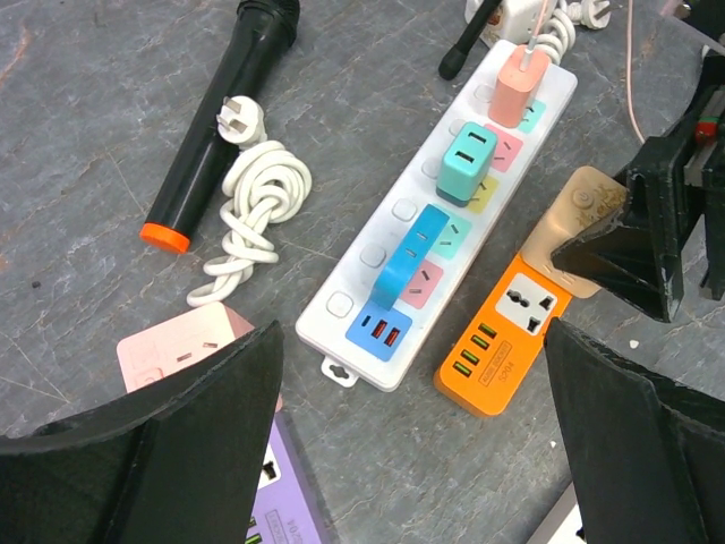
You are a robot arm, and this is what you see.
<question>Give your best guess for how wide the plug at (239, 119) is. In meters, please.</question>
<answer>Looks like 0.031 m.</answer>
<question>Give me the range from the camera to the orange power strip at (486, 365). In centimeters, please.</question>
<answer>Roughly 32.2 cm.</answer>
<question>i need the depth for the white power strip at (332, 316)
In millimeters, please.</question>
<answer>Looks like 327 mm.</answer>
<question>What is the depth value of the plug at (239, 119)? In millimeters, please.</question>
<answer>Estimated at 350 mm.</answer>
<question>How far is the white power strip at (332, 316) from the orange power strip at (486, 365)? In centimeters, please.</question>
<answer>The distance is about 10.7 cm.</answer>
